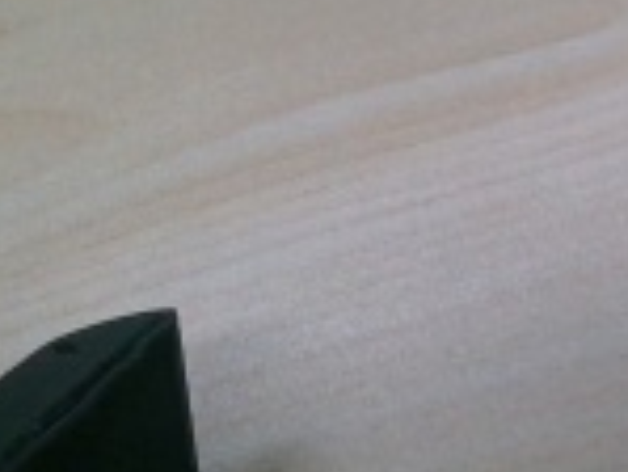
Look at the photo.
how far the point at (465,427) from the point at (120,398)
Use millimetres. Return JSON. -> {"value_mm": 39}
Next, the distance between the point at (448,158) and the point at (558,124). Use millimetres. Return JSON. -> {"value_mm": 15}
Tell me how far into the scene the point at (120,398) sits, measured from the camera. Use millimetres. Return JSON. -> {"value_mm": 81}
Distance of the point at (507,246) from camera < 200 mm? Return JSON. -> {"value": true}
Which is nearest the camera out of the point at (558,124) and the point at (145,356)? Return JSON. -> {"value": "point at (145,356)"}
